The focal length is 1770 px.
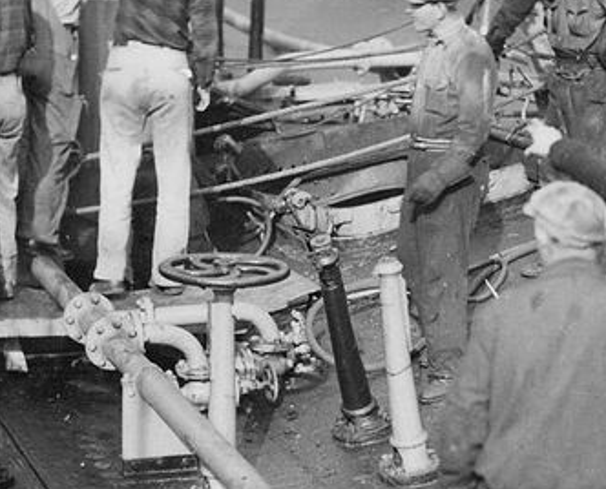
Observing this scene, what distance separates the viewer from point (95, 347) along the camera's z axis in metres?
7.75

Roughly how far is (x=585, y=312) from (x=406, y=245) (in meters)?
4.10

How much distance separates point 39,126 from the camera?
10.4 metres

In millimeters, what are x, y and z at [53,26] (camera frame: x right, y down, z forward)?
(-1452, -1270, 10390)

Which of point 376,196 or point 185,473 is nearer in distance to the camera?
point 185,473

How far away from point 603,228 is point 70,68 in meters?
6.13

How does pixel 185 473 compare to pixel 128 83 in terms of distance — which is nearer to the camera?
pixel 185 473

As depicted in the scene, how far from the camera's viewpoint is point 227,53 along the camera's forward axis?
16.8m

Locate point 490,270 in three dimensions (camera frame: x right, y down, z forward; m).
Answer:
(1.01, 0.14, 9.52)

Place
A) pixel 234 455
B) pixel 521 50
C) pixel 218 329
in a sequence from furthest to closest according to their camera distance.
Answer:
1. pixel 521 50
2. pixel 218 329
3. pixel 234 455

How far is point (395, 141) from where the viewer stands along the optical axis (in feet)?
35.2

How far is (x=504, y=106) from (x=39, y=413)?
13.4ft

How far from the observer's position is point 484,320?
477cm

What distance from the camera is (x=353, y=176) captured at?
36.4 feet

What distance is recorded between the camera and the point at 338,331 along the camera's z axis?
8.01 meters

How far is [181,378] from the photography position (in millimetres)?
8069

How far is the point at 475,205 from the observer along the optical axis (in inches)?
343

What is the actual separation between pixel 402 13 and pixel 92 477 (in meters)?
10.8

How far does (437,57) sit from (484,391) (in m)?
3.84

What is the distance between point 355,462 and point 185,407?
1579mm

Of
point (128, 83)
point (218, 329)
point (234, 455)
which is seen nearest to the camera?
point (234, 455)

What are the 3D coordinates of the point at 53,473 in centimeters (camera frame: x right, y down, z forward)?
(-114, 105, 809)

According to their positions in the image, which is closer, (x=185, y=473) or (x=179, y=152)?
(x=185, y=473)
